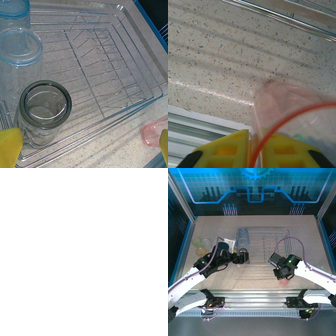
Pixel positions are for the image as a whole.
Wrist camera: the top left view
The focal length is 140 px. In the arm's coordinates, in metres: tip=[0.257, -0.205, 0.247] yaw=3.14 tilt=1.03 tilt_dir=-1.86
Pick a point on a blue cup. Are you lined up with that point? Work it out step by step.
Blue cup: at (4, 10)
Going straight down, the gripper lands at: (42, 151)
Error right in the image ~ -0.100 m
Error up in the image ~ 0.167 m
Image right, in the arm's axes = (cos(yaw), sin(yaw)) = (cos(3.14), sin(3.14)) = (-1.000, 0.002)
Image up, in the arm's axes = (-sin(yaw), cos(yaw)) = (-0.002, -1.000)
Move = error right * image right + error up * image up = -0.100 * (-1.000, 0.002) + 0.167 * (-0.002, -1.000) = (0.100, -0.167) m
Goal = tip + move = (0.257, -0.205) + (0.100, -0.167) = (0.357, -0.372) m
Length of the move = sqrt(0.100**2 + (-0.167)**2) = 0.195 m
Lined up (within 0.02 m)? 0.195 >= 0.02, so no
